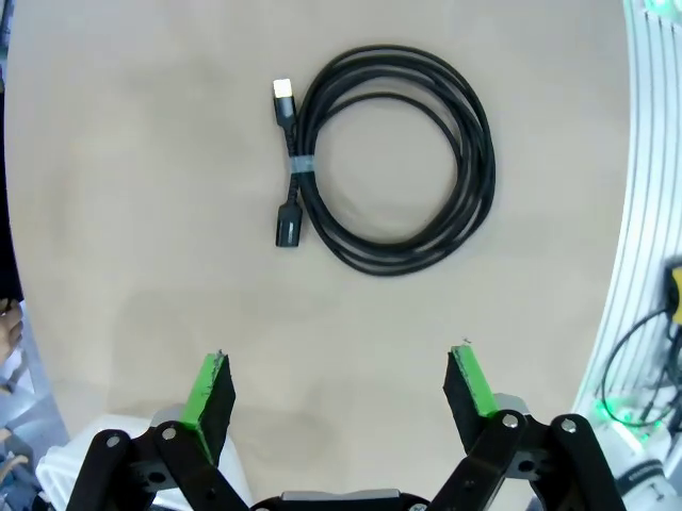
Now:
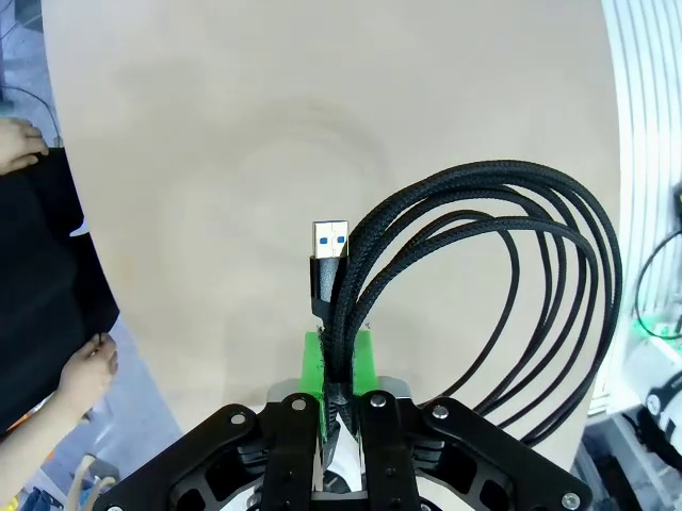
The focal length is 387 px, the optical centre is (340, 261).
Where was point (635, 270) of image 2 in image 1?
[609, 346]
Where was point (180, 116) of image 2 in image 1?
[120, 58]
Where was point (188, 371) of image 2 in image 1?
[76, 360]
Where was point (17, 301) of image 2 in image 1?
out of view
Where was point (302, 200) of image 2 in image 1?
[229, 180]
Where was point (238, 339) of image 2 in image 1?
[131, 336]
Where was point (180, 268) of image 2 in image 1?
[82, 237]
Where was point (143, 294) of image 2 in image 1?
[42, 259]
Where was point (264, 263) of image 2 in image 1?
[172, 250]
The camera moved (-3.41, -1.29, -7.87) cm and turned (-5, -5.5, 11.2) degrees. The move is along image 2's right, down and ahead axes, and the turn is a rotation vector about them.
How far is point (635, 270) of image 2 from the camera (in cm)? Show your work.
Match in image 1: (609, 346)
Lens distortion: too large to triangulate
Estimated depth ≈ 51.8 cm
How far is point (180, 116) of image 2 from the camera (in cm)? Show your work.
Match in image 1: (120, 58)
Lens distortion: too large to triangulate
Estimated depth ≈ 33.6 cm
